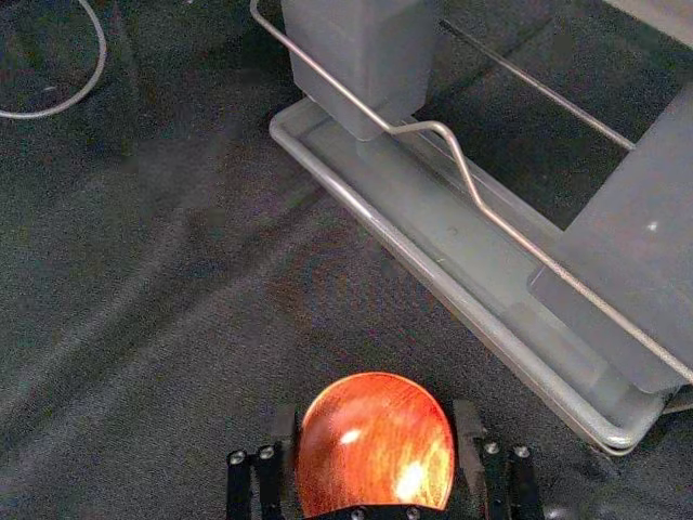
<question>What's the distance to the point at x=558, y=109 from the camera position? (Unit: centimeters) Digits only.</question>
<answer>27.2</answer>
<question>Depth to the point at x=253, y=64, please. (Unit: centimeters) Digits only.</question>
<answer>28.9</answer>
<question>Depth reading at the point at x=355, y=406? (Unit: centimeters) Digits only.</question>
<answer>16.7</answer>
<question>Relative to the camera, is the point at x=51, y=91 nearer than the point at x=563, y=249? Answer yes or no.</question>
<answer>no</answer>
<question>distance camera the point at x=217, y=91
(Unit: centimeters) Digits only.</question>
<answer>27.8</answer>
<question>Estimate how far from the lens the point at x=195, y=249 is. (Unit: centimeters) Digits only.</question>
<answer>22.5</answer>
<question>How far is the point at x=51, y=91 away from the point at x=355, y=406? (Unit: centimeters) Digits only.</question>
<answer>28.3</answer>
